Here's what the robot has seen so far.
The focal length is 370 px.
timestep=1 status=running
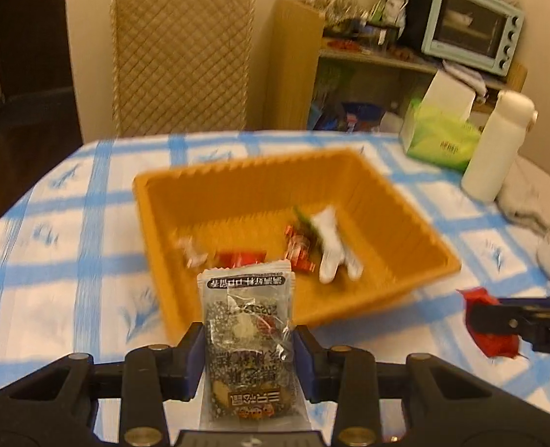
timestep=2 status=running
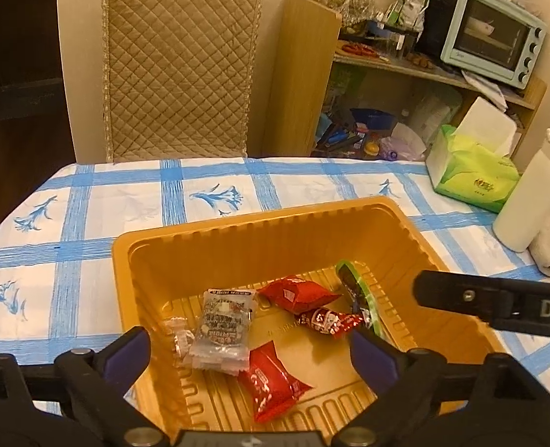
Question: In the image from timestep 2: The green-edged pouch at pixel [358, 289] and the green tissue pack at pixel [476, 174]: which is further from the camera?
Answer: green tissue pack

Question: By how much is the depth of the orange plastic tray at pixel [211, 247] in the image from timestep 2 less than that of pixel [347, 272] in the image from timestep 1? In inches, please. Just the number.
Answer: 3.0

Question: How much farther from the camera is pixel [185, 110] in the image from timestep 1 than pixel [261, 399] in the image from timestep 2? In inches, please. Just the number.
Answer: 34.8

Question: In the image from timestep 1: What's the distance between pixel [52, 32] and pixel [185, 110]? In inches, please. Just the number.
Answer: 81.4

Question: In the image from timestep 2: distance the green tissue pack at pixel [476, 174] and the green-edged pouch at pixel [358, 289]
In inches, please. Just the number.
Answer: 12.4

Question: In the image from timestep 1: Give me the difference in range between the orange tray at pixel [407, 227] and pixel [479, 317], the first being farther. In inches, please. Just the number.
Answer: 6.6

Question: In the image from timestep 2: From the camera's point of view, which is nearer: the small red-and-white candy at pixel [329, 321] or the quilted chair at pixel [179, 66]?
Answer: small red-and-white candy

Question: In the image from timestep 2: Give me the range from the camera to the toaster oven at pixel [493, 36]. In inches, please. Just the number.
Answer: 38.2

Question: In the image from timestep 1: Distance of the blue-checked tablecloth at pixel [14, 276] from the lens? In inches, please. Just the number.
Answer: 12.4

